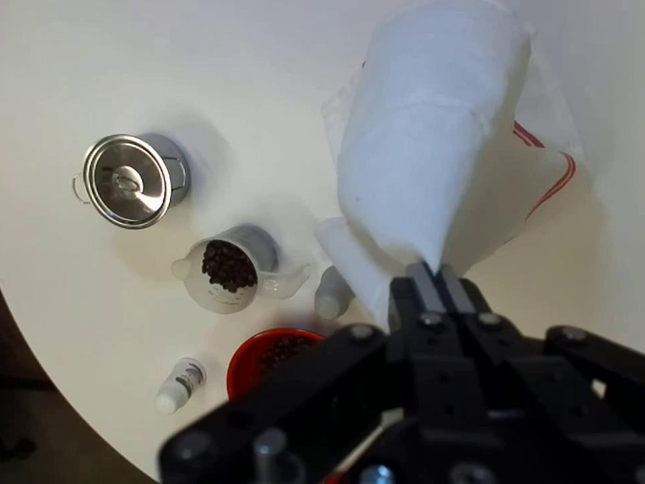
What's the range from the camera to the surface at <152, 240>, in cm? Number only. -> 60.8
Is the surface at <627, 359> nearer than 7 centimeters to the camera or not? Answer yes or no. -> no
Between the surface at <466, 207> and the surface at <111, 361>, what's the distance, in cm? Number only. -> 63.0
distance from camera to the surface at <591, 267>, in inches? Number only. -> 20.0
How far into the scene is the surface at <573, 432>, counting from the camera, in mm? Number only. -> 83
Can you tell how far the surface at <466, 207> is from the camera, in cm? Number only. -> 16.7
